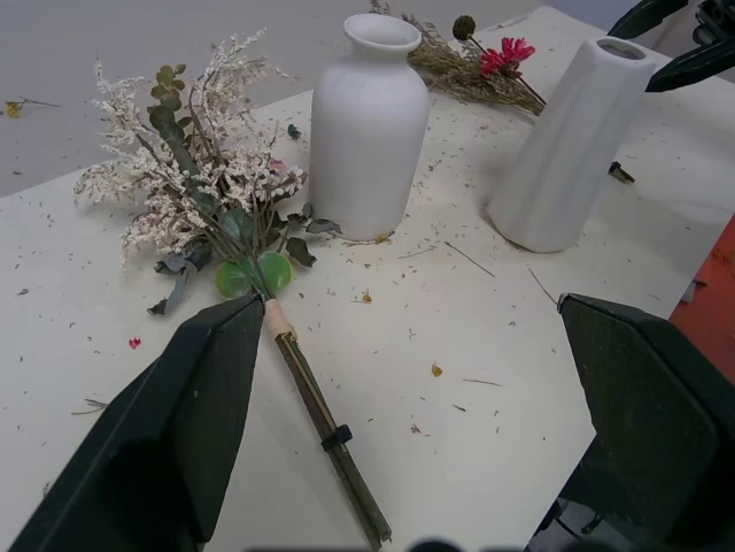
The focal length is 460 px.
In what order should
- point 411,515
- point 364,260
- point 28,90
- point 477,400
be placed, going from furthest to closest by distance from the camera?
point 28,90 > point 364,260 > point 477,400 > point 411,515

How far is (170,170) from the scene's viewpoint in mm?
269

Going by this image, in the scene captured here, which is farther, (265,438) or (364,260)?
(364,260)

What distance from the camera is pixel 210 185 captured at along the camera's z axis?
0.269 metres

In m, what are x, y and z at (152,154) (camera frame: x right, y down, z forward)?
(-0.131, -0.076, 0.273)

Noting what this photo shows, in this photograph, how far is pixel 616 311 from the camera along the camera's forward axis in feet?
0.280

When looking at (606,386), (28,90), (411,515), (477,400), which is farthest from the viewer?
(28,90)

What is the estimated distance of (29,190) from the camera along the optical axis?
328 millimetres

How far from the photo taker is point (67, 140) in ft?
1.188

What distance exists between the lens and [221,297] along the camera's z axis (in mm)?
291

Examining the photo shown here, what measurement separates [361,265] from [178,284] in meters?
0.121

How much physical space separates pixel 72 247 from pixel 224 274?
0.121 metres

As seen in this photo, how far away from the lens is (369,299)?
0.304 m

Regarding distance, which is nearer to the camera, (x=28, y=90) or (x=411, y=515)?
(x=411, y=515)

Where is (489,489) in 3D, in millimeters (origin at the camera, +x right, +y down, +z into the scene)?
(64, 110, 234)

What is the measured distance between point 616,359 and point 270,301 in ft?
0.695

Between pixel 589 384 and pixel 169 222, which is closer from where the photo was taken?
pixel 589 384

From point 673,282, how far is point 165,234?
36.9 cm

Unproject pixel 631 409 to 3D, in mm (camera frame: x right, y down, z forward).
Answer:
(45, 23, 77)

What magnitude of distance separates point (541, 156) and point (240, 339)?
10.94 inches

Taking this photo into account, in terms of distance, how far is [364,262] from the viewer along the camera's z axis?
1.066 ft

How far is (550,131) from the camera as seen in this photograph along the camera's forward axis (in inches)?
11.67

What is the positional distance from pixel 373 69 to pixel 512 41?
0.948 feet
